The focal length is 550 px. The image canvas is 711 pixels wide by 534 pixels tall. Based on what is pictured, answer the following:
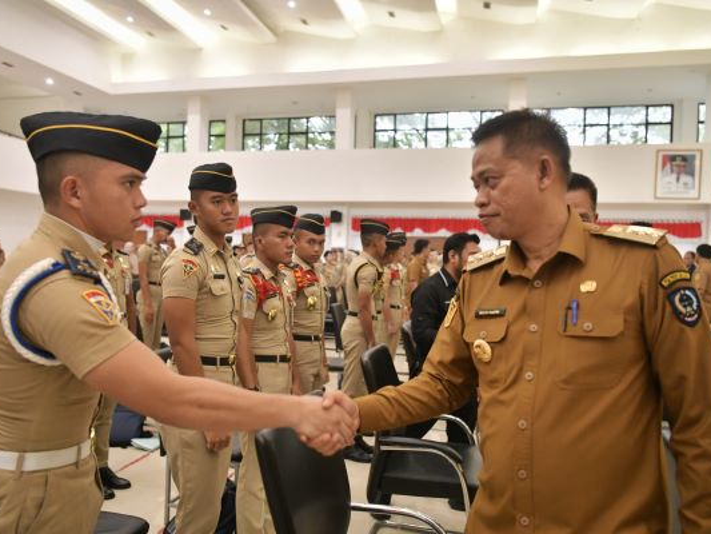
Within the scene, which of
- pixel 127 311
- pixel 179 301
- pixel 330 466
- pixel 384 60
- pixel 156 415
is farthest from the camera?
pixel 384 60

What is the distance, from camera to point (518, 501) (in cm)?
127

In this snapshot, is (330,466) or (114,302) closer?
(114,302)

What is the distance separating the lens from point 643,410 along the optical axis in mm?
1232

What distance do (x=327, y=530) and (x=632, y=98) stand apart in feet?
48.2

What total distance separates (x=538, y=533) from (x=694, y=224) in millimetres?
12564

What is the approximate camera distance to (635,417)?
1220 mm

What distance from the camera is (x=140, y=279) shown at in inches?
259

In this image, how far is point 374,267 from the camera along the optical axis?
5.14 m

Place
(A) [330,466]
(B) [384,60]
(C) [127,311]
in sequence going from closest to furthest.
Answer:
(A) [330,466], (C) [127,311], (B) [384,60]

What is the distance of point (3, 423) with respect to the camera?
3.93ft

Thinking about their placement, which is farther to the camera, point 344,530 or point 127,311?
point 127,311

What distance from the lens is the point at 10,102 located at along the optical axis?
1659 centimetres

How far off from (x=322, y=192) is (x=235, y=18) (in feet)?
14.8

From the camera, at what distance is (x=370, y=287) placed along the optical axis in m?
4.92

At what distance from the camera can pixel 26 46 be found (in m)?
11.9

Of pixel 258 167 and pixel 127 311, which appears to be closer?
pixel 127 311

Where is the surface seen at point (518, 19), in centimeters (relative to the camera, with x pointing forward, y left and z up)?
(1231, -360, 549)

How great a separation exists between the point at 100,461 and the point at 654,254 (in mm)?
3172

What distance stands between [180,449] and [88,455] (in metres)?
0.90

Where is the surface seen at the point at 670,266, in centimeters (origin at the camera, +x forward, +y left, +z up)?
(124, -70, 0)

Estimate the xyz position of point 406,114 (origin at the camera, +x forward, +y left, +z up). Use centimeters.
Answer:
(1544, -141, 428)

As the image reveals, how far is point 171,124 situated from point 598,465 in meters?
17.8
